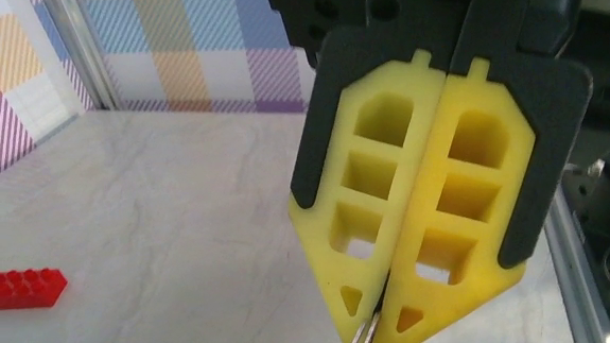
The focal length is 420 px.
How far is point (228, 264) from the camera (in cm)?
40.8
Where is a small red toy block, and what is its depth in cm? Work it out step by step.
Position in the image: (24, 289)
Edge pixels: (32, 269), (34, 307)
Span in the image = sqrt((34 - 32)**2 + (307 - 269)**2) = 38 px
True span ~ 3.6 cm
Distance from the camera = focal length * true span / span in the image = 420 * 3.6 / 38 = 39.8 cm
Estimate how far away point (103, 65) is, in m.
0.747
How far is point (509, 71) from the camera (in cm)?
7.8
